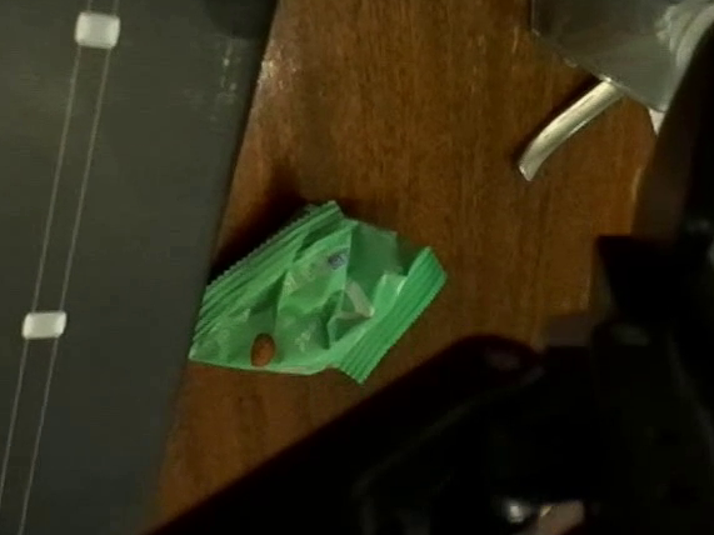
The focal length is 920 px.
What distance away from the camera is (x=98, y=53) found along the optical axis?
0.232 m

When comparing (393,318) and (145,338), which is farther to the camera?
(393,318)

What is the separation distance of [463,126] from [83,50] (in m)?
0.186

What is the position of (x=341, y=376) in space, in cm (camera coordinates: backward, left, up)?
(-42.6, 0.6, -4.9)

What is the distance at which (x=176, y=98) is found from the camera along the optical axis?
247mm

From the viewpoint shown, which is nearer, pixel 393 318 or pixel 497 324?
pixel 393 318

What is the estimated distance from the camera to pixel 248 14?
0.798 feet

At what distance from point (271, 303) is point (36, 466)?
0.102m

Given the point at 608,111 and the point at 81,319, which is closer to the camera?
the point at 81,319

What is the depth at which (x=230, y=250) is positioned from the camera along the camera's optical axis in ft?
1.190

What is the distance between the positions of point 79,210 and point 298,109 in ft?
0.362

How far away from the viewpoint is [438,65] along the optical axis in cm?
35.7

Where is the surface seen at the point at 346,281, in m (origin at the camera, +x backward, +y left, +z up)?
(-0.363, 0.003, -0.005)

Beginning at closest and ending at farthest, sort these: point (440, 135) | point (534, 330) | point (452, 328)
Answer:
point (440, 135)
point (452, 328)
point (534, 330)

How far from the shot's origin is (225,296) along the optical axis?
0.360 meters

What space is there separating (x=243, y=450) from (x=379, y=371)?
7.0 centimetres

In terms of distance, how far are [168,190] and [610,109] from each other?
0.764ft

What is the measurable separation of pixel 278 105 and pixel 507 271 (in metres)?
0.157

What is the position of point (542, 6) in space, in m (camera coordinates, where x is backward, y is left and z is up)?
(-0.355, -0.074, 0.104)

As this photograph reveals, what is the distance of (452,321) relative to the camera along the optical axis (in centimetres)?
44.2

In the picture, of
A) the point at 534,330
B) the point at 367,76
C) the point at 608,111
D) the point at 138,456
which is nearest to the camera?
the point at 138,456

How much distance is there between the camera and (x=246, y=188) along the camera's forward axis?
350 millimetres

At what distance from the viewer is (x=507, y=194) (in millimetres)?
412
